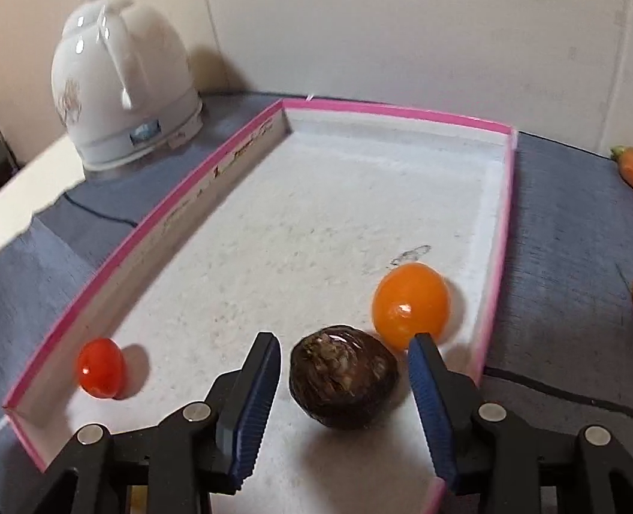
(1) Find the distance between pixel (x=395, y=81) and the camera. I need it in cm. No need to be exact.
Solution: 29 cm
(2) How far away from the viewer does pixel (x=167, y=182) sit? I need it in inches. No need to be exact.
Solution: 11 in
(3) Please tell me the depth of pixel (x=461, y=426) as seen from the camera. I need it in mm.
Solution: 73 mm
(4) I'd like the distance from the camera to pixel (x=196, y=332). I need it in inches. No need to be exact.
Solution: 7 in
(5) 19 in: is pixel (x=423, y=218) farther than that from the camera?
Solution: No
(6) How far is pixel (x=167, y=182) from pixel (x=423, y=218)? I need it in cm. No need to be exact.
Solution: 21 cm
